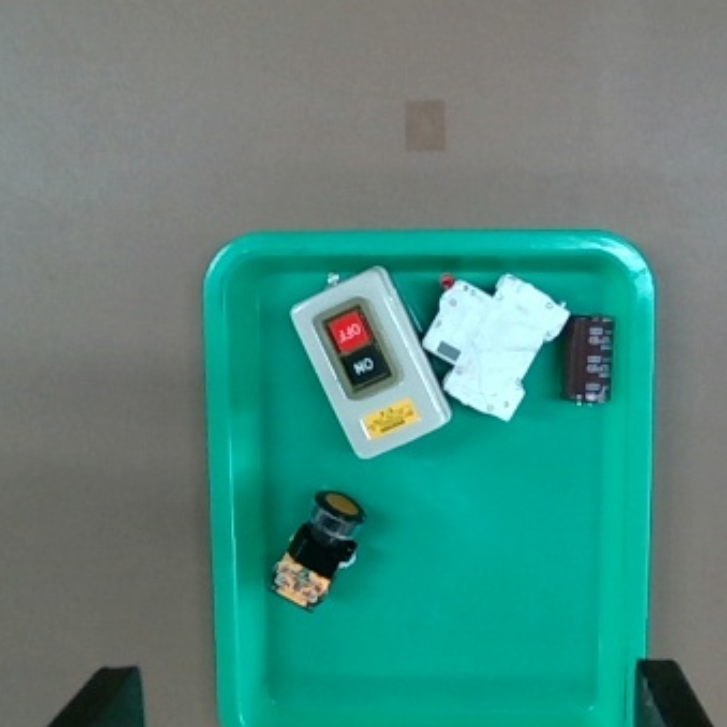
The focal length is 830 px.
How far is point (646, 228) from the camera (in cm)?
50.0
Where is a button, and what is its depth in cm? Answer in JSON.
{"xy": [365, 365], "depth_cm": 46.1}
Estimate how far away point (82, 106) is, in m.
0.504
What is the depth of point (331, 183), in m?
0.504
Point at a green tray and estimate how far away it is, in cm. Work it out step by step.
Pixel: (479, 635)
Opposite edges: (213, 500), (648, 500)
Size in the image = 648 - 213 = 435 px
Physical size ~ 26.0 cm
Distance = focal length * physical size / size in the image = 830 * 26.0 / 435 = 49.6 cm
